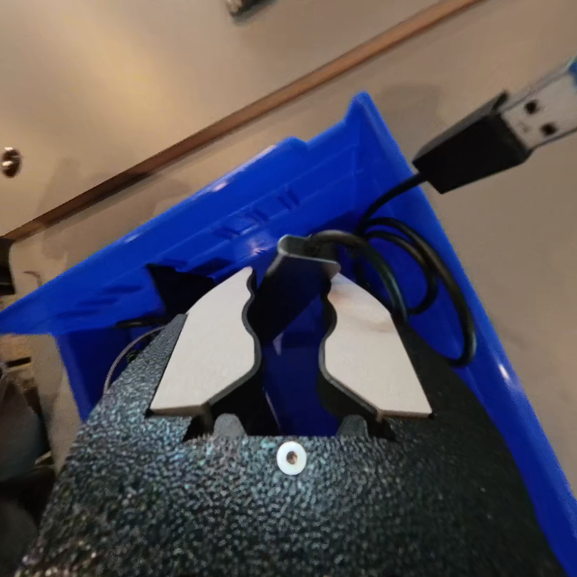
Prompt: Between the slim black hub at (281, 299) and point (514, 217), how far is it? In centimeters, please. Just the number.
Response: 18.1

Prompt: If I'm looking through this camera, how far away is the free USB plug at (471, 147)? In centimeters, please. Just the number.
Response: 5.6

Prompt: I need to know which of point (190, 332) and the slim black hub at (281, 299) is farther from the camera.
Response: slim black hub at (281, 299)

